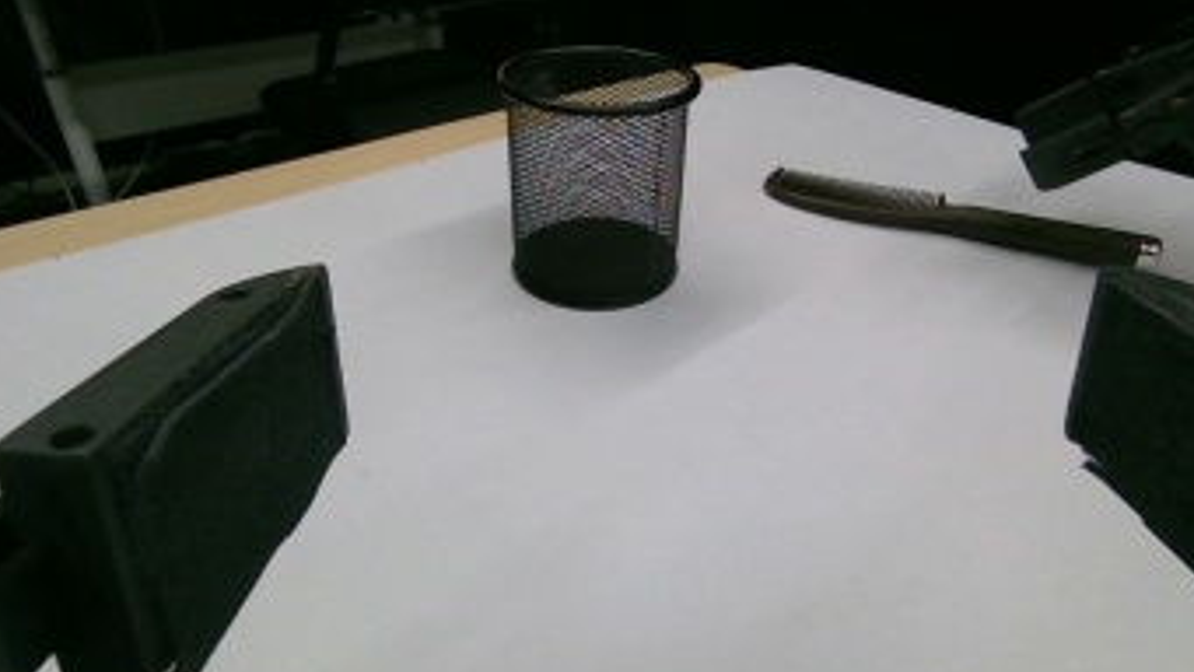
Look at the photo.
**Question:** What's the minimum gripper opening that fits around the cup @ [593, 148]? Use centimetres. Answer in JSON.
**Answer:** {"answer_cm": 7.4}

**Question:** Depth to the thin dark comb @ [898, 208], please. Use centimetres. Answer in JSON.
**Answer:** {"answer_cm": 44.0}

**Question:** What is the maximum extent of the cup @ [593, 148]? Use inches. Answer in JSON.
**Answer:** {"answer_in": 5.0}

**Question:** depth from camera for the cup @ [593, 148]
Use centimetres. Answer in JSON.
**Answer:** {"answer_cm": 31.2}

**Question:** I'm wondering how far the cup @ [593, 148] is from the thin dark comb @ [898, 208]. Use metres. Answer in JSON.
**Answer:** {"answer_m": 0.209}

